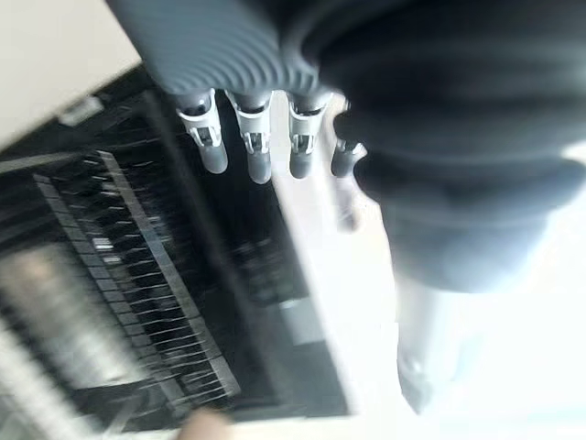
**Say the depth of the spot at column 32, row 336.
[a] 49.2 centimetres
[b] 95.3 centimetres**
[a]

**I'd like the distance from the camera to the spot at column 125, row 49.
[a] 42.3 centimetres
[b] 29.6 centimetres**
[b]

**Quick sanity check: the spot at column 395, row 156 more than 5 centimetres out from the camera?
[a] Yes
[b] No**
[a]

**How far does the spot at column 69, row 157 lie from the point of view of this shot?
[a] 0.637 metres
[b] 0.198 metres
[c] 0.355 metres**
[c]

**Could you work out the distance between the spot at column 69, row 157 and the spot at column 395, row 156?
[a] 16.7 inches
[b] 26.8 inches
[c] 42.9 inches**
[a]

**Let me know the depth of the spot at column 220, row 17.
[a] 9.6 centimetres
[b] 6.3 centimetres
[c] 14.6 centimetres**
[b]

